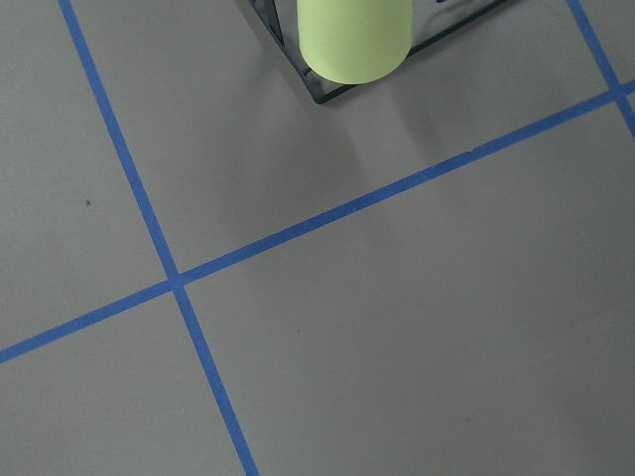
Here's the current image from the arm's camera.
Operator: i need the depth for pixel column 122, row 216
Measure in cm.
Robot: 39.1 cm.
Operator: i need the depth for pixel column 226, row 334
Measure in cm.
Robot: 38.3 cm.
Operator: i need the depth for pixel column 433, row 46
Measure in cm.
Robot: 39.2 cm.
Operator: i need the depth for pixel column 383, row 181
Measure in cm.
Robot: 38.7 cm.
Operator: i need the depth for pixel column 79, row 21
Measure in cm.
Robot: 40.3 cm.
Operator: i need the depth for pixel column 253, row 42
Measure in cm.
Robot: 39.6 cm.
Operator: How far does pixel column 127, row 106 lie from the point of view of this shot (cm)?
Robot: 39.7 cm.
